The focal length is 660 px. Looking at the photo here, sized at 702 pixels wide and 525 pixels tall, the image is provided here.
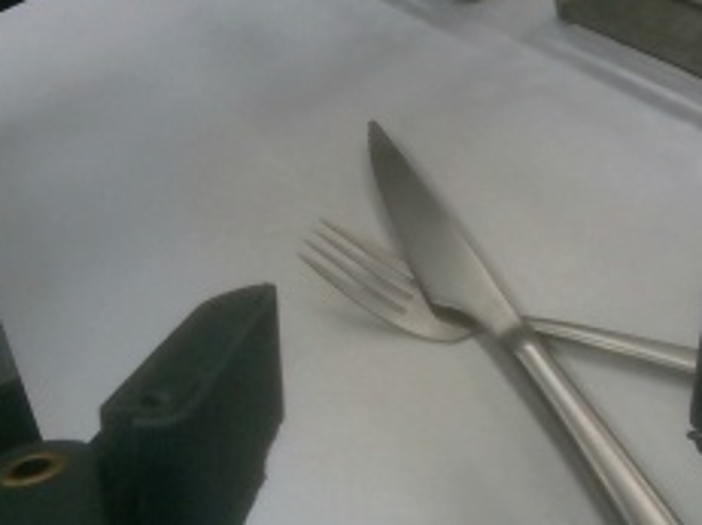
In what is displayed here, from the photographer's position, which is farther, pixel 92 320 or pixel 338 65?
pixel 338 65

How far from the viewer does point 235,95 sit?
1.127 ft

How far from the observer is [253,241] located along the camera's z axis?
26.7 centimetres

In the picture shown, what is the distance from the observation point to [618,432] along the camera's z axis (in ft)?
0.57

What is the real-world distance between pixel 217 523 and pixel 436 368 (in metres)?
0.14

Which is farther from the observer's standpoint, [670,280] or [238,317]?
[670,280]

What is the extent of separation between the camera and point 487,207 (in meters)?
0.24

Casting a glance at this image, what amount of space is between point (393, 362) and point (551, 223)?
7.6 centimetres

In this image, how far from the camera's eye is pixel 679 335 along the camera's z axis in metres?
0.19

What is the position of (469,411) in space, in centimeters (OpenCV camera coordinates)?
(3.5, 4.4, 19.1)

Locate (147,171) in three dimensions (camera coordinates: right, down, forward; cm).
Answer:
(-9.3, -4.2, 31.9)

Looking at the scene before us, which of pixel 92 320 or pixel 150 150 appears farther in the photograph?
pixel 150 150

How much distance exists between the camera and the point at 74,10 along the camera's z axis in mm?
465

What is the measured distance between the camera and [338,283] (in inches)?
9.22

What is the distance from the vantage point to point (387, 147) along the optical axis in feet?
0.91

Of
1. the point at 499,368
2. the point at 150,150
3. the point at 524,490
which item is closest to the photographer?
the point at 524,490

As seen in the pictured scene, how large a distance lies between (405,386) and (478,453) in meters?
0.03

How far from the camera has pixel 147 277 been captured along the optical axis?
270 mm

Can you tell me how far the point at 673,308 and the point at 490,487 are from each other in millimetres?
79

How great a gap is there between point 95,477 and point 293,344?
0.16 m

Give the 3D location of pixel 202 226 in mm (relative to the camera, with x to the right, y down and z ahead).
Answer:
(-60, -15, 282)

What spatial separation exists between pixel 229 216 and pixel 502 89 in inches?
5.12

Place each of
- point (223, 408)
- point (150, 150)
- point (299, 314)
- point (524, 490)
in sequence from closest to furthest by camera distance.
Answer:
point (223, 408), point (524, 490), point (299, 314), point (150, 150)
